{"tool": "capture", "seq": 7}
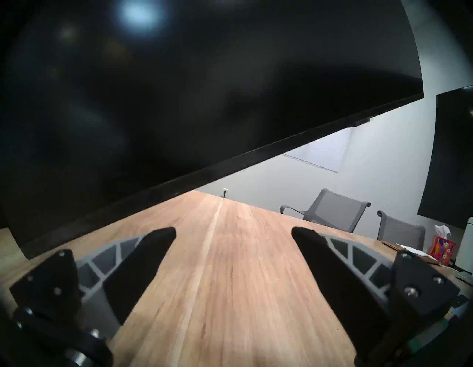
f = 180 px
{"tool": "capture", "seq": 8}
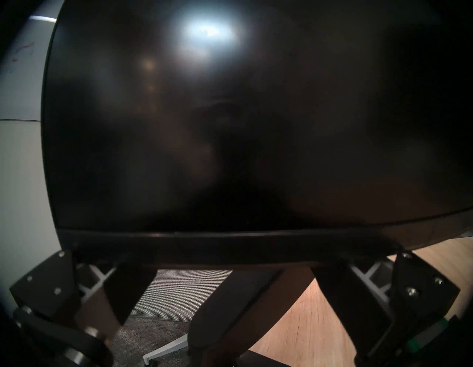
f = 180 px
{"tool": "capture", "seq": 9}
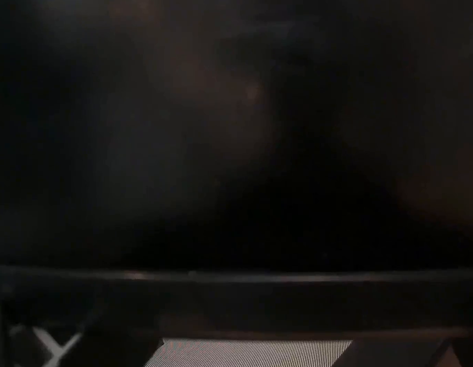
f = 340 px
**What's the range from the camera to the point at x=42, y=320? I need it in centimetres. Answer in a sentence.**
By my estimate, the point at x=42, y=320 is 7.1 cm from the camera.

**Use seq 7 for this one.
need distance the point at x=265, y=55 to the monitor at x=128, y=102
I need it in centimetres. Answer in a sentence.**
Measured point to point, the point at x=265, y=55 and the monitor at x=128, y=102 are 12.0 cm apart.

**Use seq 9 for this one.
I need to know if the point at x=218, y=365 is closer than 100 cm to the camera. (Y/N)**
Y

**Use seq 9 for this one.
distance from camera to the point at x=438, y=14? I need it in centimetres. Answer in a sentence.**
The distance between the camera and the point at x=438, y=14 comes out to 3.5 cm.

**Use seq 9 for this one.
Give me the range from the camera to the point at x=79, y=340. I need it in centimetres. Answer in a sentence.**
The point at x=79, y=340 appears at a camera distance of 7.0 cm.

